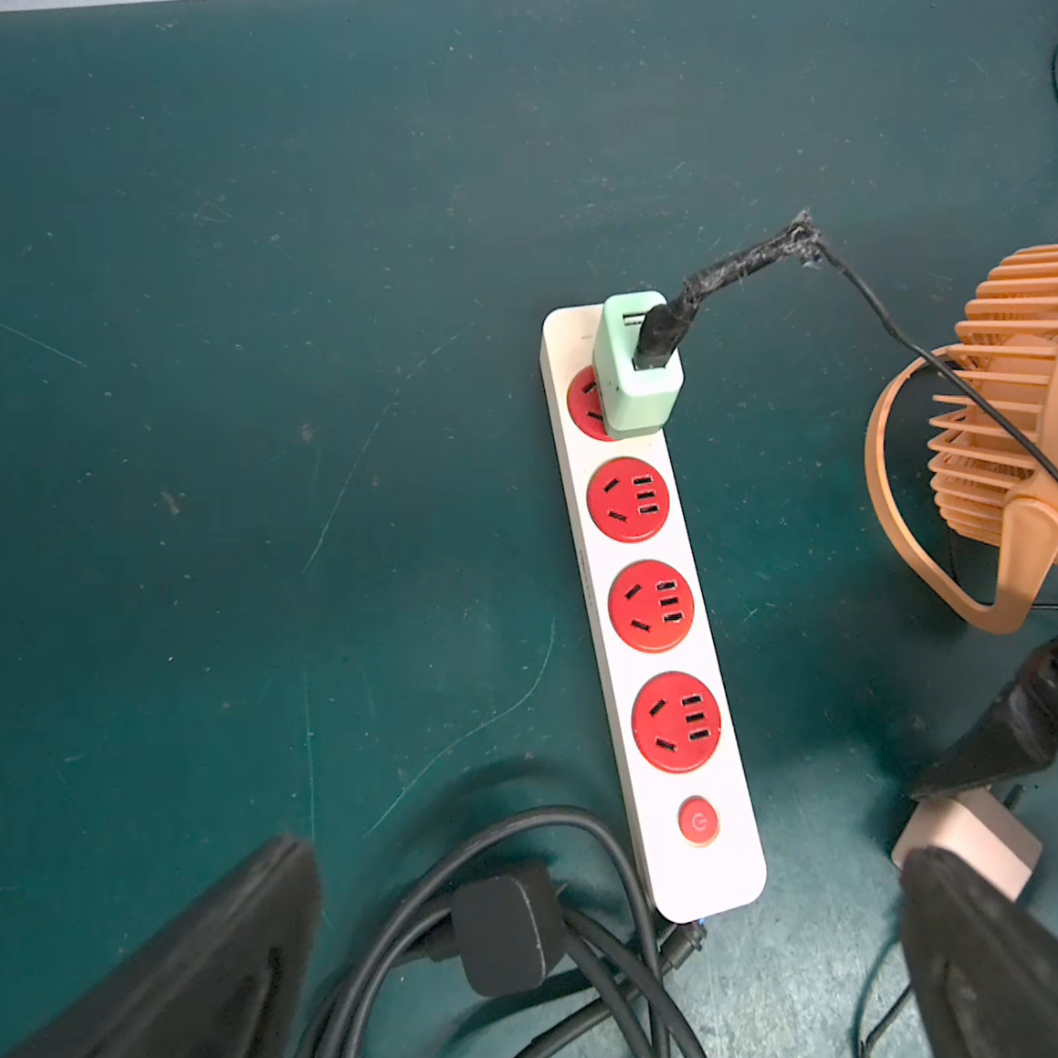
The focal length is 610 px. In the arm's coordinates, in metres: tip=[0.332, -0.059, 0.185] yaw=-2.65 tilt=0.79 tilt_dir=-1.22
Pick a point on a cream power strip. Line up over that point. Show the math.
Cream power strip: at (654, 608)
Where the gripper would land: (553, 792)
Offset right in the image ~ 0.038 m
Offset up in the image ~ 0.068 m
Image right, in the arm's axes = (cos(yaw), sin(yaw)) = (cos(-2.65), sin(-2.65)) = (-0.882, -0.472)
Image up, in the arm's axes = (-sin(yaw), cos(yaw)) = (0.472, -0.882)
Move = offset right * image right + offset up * image up = 0.038 * (-0.882, -0.472) + 0.068 * (0.472, -0.882) = (-0.001, -0.078) m
New position = tip + move = (0.332, -0.059) + (-0.001, -0.078) = (0.331, -0.137) m
Length of the move = sqrt((-0.001)**2 + (-0.078)**2) = 0.078 m
Lined up to begin with (within 0.02 m)? 0.078 >= 0.02, so no
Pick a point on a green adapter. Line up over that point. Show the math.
Green adapter: at (631, 379)
Where the gripper would land: (553, 792)
Offset right in the image ~ 0.021 m
Offset up in the image ~ 0.141 m
Image right, in the arm's axes = (cos(yaw), sin(yaw)) = (cos(-2.65), sin(-2.65)) = (-0.882, -0.472)
Image up, in the arm's axes = (-sin(yaw), cos(yaw)) = (0.472, -0.882)
Move = offset right * image right + offset up * image up = 0.021 * (-0.882, -0.472) + 0.141 * (0.472, -0.882) = (0.048, -0.134) m
New position = tip + move = (0.332, -0.059) + (0.048, -0.134) = (0.380, -0.193) m
Length of the move = sqrt(0.048**2 + (-0.134)**2) = 0.142 m
Lined up to begin with (within 0.02 m)? 0.142 >= 0.02, so no
